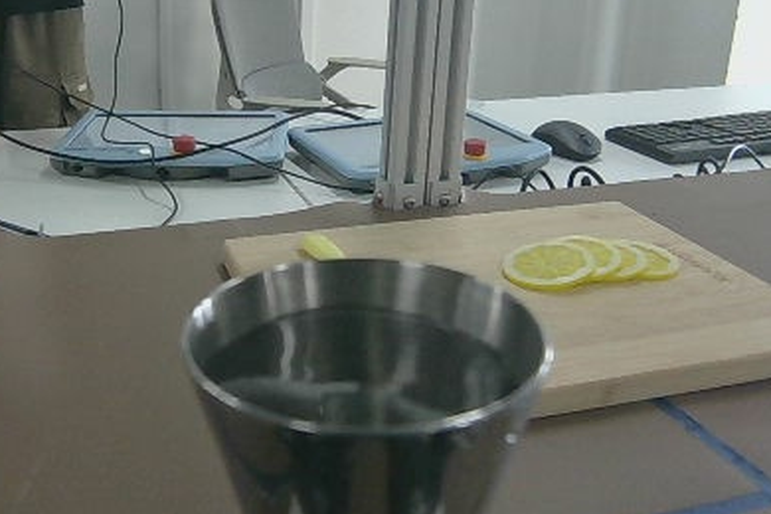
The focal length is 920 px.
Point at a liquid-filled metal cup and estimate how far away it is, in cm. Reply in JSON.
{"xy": [366, 412], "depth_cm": 19.1}
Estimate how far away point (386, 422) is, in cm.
19.0
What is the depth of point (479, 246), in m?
0.644
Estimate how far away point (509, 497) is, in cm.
41.6
